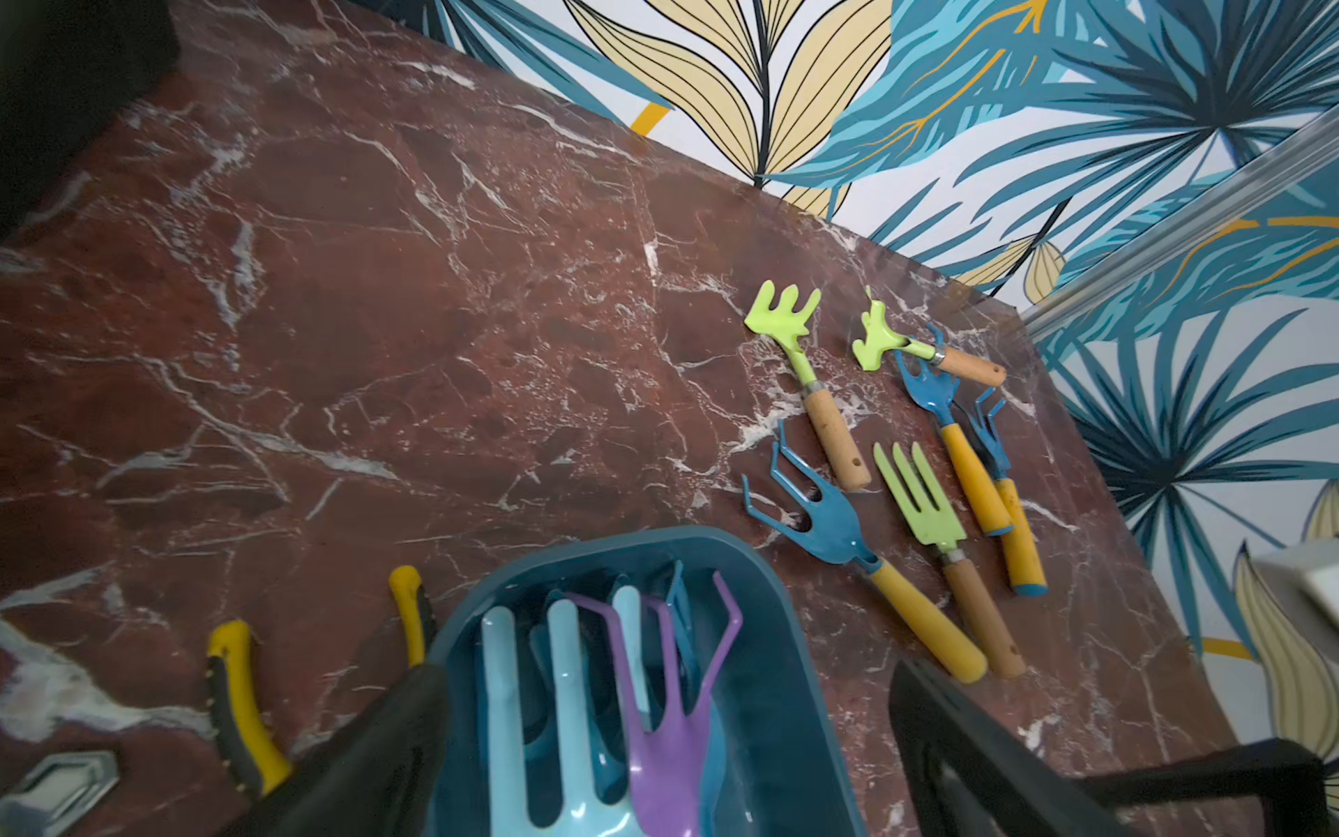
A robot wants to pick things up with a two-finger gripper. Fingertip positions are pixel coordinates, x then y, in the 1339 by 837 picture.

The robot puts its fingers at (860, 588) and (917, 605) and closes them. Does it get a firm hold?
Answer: No

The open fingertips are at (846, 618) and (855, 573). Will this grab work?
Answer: No

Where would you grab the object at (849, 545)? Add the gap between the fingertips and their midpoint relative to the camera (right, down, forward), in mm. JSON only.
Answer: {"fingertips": [[868, 618], [875, 541]], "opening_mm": 59, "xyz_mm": [150, 111, 346]}

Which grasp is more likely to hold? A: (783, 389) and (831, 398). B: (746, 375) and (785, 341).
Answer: A

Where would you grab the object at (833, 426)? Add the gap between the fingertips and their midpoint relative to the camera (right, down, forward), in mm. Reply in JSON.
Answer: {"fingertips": [[789, 415], [822, 377]], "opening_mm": 67, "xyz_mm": [118, -17, 404]}

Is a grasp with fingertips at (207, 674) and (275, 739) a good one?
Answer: No

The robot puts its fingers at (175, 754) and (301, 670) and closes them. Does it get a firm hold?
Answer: Yes

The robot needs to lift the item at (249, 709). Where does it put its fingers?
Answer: [[179, 737], [298, 679]]

